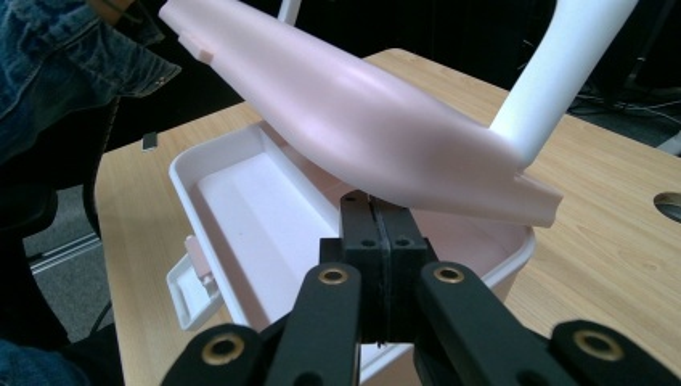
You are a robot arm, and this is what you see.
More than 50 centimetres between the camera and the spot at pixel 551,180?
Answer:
no
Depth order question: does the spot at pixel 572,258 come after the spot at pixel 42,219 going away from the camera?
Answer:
no
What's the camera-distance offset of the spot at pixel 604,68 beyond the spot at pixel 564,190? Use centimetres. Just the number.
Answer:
129.6
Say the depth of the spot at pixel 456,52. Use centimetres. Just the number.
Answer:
166.5
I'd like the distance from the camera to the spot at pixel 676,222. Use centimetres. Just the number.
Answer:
33.9
